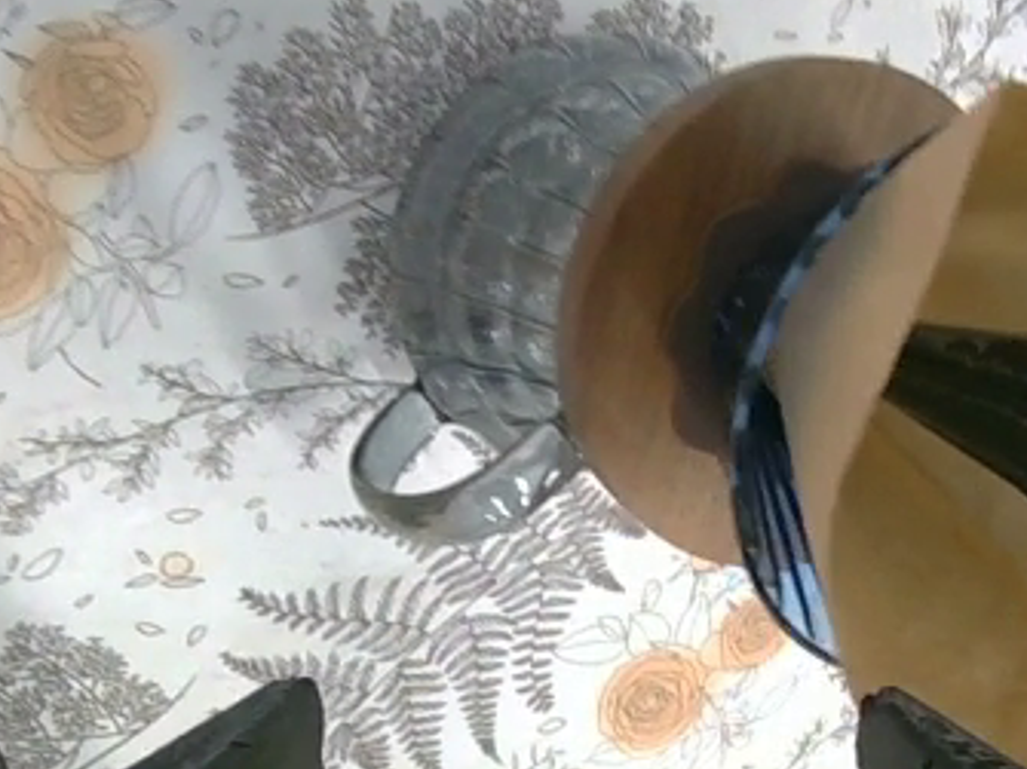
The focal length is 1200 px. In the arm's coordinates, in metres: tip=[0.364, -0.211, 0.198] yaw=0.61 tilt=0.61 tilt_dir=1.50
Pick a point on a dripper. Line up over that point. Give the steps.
Dripper: at (639, 310)
Going straight down, the gripper lands at: (297, 362)
Gap right in the image ≈ 0.043 m
Gap up in the image ≈ 0.031 m
Image right, in the arm's axes = (cos(yaw), sin(yaw)) = (cos(0.61), sin(0.61)) = (0.820, 0.573)
Image up, in the arm's axes = (-sin(yaw), cos(yaw)) = (-0.573, 0.820)
Move = gap right · image right + gap up · image up = 0.043 · (0.820, 0.573) + 0.031 · (-0.573, 0.820) = (0.017, 0.050) m
New position = tip + move = (0.364, -0.211) + (0.017, 0.050) = (0.381, -0.161) m
Distance to move = √(0.017² + 0.050²) = 0.053 m
Already lined up (within 0.02 m)? 0.053 ≥ 0.02, so no
